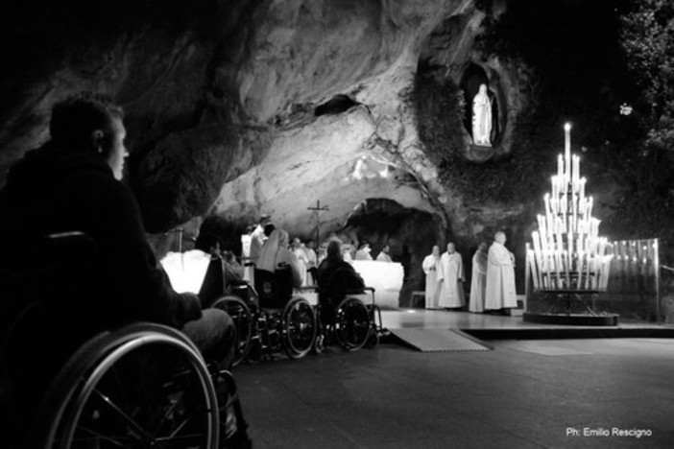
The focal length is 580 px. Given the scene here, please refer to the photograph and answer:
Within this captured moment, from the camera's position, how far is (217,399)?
5.93 ft

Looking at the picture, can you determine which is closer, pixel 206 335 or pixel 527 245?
pixel 206 335

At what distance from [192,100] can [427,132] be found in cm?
624

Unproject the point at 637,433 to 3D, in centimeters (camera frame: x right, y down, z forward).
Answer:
(141, 98, 274)

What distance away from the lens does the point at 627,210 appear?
12.3m

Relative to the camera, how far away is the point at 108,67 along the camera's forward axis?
691 cm

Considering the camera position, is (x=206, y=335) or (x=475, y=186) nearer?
(x=206, y=335)

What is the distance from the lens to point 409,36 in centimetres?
1109

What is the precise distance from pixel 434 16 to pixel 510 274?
534cm

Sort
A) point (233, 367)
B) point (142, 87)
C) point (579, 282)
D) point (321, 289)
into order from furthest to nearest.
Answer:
point (579, 282)
point (142, 87)
point (321, 289)
point (233, 367)

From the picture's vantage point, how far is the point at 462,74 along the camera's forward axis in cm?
1455

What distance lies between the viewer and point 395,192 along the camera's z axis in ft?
55.1

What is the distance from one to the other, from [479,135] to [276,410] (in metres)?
12.2

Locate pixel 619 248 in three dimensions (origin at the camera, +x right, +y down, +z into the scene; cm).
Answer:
(521, 43, 1076)

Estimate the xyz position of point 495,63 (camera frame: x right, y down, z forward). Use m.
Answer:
(3.88, -3.92, 14.26)

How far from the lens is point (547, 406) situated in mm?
3377

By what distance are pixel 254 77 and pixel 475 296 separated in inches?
273

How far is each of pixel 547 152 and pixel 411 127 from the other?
10.5 ft

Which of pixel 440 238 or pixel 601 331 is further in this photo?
pixel 440 238

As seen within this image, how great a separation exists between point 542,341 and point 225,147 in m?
5.57

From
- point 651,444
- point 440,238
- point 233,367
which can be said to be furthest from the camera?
point 440,238

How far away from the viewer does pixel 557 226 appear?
9.59 m

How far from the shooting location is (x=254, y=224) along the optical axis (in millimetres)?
15281
